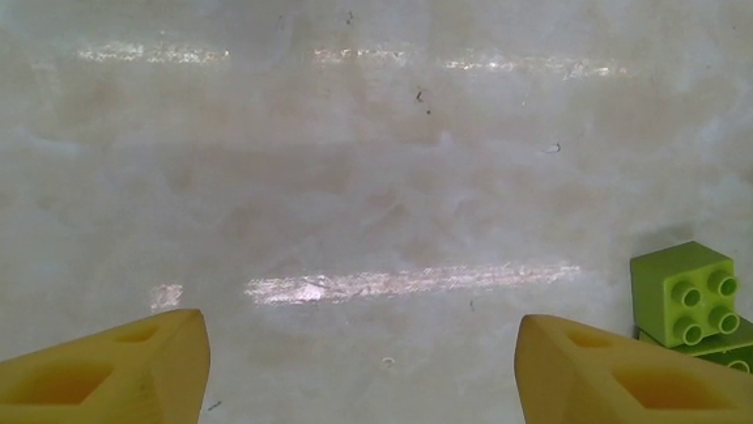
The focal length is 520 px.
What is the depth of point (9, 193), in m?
0.167
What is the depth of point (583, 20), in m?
0.189
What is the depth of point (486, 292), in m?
0.206
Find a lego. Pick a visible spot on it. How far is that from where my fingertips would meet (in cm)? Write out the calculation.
Where the fingertips would meet: pixel (363, 338), depth ≈ 9.4 cm
Lego: pixel (685, 284), depth ≈ 19.7 cm
Ahead = object depth - fingertip depth = 19.7 - 9.4 = 10.3 cm
Right of the fingertips ≈ 12.6 cm
Down from the fingertips ≈ 1.7 cm
Distance = √(ahead² + right² + down²) = √(10.3² + 12.6² + 1.7²) = 16.4 cm
